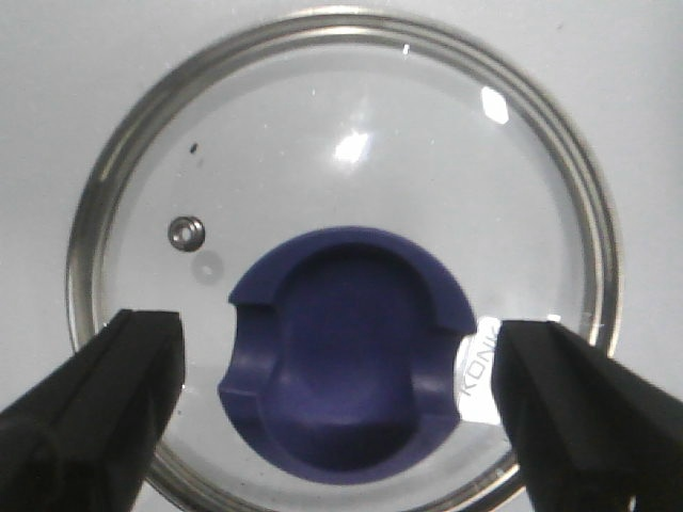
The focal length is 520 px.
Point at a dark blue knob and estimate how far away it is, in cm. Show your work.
Location: (354, 320)
Edge pixels: (332, 482), (363, 229)
Size in the image = √((363 - 332)² + (482 - 229)²) = 255 px
True size ≈ 5.8 cm
Distance = focal length · true size / size in the image = 520 · 5.8 / 255 = 11.8 cm
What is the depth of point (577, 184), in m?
0.163
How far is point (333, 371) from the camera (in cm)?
12.2
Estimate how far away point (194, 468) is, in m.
0.175
